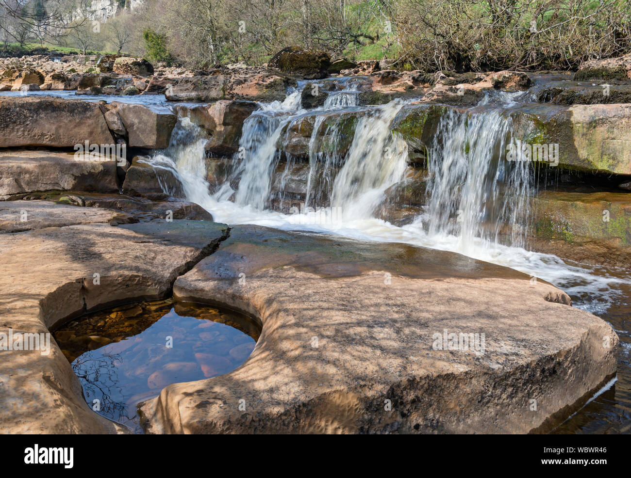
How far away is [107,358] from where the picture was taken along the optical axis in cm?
340

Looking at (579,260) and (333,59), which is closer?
(579,260)

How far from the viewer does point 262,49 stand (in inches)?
989

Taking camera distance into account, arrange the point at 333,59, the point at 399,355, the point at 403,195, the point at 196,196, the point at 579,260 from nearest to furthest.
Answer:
the point at 399,355
the point at 579,260
the point at 403,195
the point at 196,196
the point at 333,59

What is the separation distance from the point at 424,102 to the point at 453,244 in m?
3.85

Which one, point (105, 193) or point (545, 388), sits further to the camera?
point (105, 193)

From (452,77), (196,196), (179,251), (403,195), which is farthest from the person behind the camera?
(452,77)

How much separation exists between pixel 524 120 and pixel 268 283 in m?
4.55

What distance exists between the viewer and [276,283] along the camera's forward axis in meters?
3.88

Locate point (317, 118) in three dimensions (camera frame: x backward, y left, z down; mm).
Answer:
(-8633, -41, -2250)

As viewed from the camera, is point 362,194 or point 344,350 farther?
point 362,194

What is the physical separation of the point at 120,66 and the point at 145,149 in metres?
13.1

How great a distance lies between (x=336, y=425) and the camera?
7.64ft

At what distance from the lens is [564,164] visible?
611cm

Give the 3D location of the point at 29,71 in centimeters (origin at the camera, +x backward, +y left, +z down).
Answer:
(-1875, 1154, -679)

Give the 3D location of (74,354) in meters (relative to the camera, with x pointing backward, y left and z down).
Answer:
(-3.43, 1.78, 0.85)

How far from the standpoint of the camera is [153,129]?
923 centimetres

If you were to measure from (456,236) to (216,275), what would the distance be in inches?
151

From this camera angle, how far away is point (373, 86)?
11883mm

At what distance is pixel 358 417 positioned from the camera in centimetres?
235

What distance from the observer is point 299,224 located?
24.9 feet

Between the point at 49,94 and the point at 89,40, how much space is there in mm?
33133

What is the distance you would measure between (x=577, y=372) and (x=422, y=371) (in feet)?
3.71
